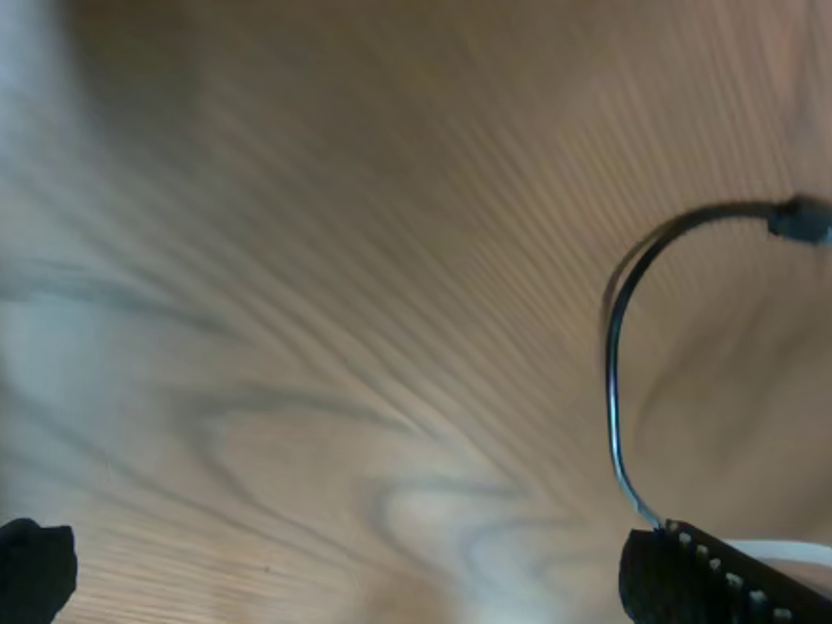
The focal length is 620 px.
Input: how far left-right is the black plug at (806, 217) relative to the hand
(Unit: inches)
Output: right by 8 inches
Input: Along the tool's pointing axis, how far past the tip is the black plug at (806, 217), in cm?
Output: 19 centimeters
